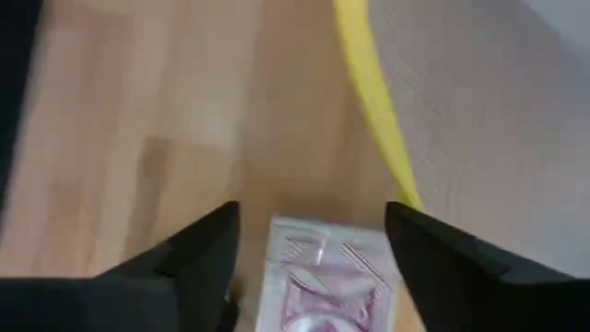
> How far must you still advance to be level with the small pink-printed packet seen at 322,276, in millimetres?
24 millimetres
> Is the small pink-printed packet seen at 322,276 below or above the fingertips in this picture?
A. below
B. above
A
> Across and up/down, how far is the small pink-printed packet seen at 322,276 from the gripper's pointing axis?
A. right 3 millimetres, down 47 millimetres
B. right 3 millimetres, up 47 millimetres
A
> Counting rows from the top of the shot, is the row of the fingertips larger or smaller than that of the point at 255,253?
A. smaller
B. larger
A
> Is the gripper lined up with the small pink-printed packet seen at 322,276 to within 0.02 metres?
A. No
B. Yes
A
